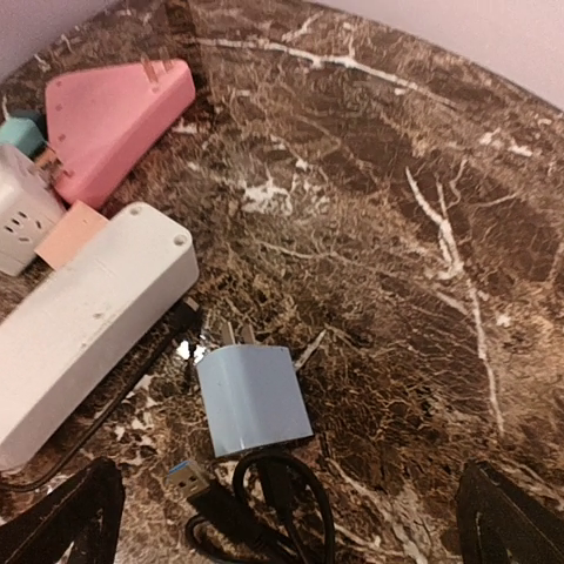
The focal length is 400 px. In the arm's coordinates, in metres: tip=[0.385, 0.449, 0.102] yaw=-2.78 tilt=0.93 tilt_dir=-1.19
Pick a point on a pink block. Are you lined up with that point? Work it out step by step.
Pink block: pixel (108, 112)
Where the gripper would land, going straight down: (299, 482)
Gap right in the image ≈ -0.130 m
Gap up in the image ≈ 0.225 m
Image right, in the arm's axes = (cos(yaw), sin(yaw)) = (cos(-2.78), sin(-2.78)) = (-0.935, -0.354)
Image up, in the arm's axes = (-sin(yaw), cos(yaw)) = (0.354, -0.935)
Move = gap right × image right + gap up × image up = -0.130 × (-0.935, -0.354) + 0.225 × (0.354, -0.935) = (0.201, -0.164) m
Target = tip + move = (0.385, 0.449) + (0.201, -0.164) = (0.586, 0.285) m
Length of the move = √(0.201² + (-0.164)²) = 0.259 m
Lined up (within 0.02 m)? 0.259 ≥ 0.02, so no
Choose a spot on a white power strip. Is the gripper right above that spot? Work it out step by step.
White power strip: pixel (46, 357)
Where the gripper would land, going straight down: (299, 482)
Gap right in the image ≈ -0.113 m
Gap up in the image ≈ 0.047 m
Image right, in the arm's axes = (cos(yaw), sin(yaw)) = (cos(-2.78), sin(-2.78)) = (-0.935, -0.354)
Image up, in the arm's axes = (-sin(yaw), cos(yaw)) = (0.354, -0.935)
Move = gap right × image right + gap up × image up = -0.113 × (-0.935, -0.354) + 0.047 × (0.354, -0.935) = (0.122, -0.004) m
Target = tip + move = (0.385, 0.449) + (0.122, -0.004) = (0.507, 0.445) m
Length of the move = √(0.122² + (-0.004)²) = 0.122 m
Lined up (within 0.02 m)? 0.122 ≥ 0.02, so no
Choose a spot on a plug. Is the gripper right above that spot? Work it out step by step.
Plug: pixel (255, 408)
Where the gripper would land, going straight down: (299, 482)
Gap right in the image ≈ -0.015 m
Gap up in the image ≈ 0.029 m
Image right, in the arm's axes = (cos(yaw), sin(yaw)) = (cos(-2.78), sin(-2.78)) = (-0.935, -0.354)
Image up, in the arm's axes = (-sin(yaw), cos(yaw)) = (0.354, -0.935)
Move = gap right × image right + gap up × image up = -0.015 × (-0.935, -0.354) + 0.029 × (0.354, -0.935) = (0.024, -0.022) m
Target = tip + move = (0.385, 0.449) + (0.024, -0.022) = (0.409, 0.427) m
Length of the move = √(0.024² + (-0.022)²) = 0.033 m
Lined up (within 0.02 m)? 0.033 ≥ 0.02, so no
